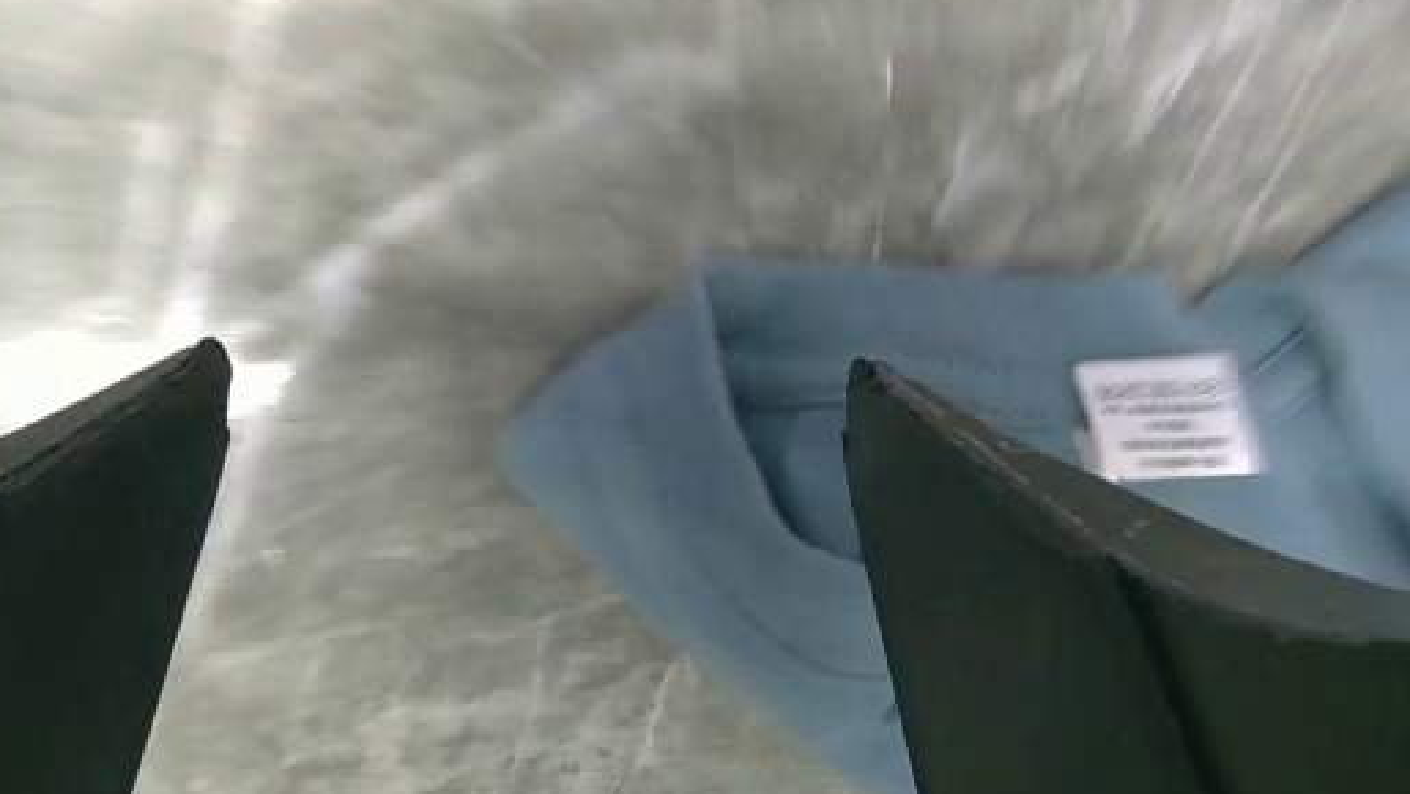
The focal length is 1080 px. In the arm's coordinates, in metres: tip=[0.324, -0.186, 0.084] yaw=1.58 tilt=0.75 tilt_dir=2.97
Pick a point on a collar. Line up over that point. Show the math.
Collar: at (800, 436)
Going straight down, the gripper lands at: (490, 286)
Error right in the picture ≈ 0.054 m
Error up in the picture ≈ -0.022 m
Picture right, in the arm's axes = (cos(yaw), sin(yaw)) = (cos(1.58), sin(1.58)) = (-0.009, 1.000)
Picture up, in the arm's axes = (-sin(yaw), cos(yaw)) = (-1.000, -0.009)
Move = error right × picture right + error up × picture up = 0.054 × (-0.009, 1.000) + (-0.022) × (-1.000, -0.009) = (0.022, 0.054) m
Goal = tip + move = (0.324, -0.186) + (0.022, 0.054) = (0.346, -0.132) m
Length of the move = √(0.022² + 0.054²) = 0.058 m
Lined up to begin with (within 0.02 m)? 0.058 ≥ 0.02, so no
